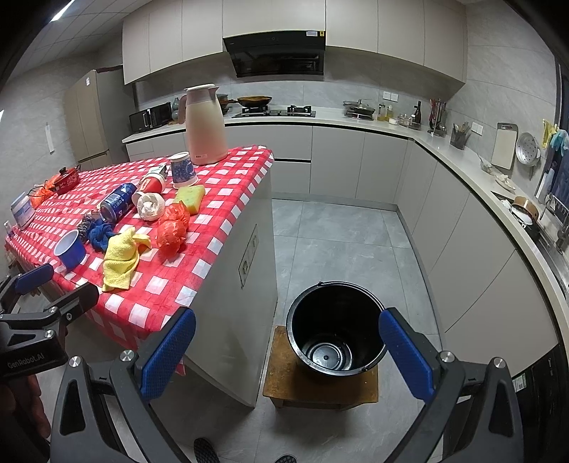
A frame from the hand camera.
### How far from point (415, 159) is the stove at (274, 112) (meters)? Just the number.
1.29

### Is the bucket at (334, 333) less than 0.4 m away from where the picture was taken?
No.

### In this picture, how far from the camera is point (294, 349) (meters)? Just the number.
0.42

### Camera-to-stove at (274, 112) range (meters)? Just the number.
1.72

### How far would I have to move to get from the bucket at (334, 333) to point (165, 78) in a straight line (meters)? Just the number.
2.98

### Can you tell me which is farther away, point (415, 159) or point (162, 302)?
point (415, 159)

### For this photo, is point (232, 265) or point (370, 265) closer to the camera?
point (232, 265)

